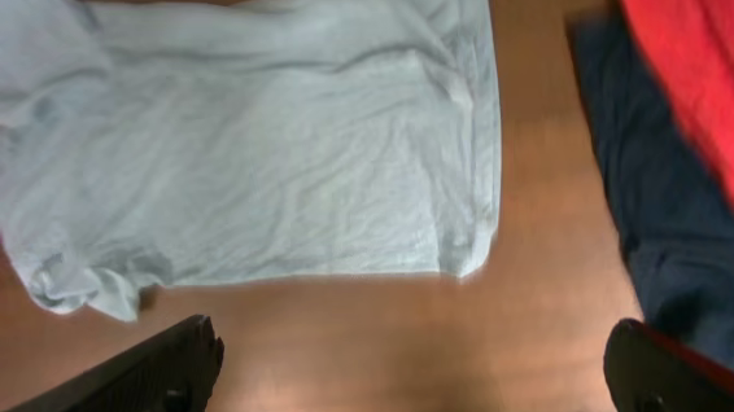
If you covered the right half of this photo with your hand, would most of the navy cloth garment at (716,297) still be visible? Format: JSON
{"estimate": "no"}

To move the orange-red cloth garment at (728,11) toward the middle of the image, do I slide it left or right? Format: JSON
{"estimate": "left"}

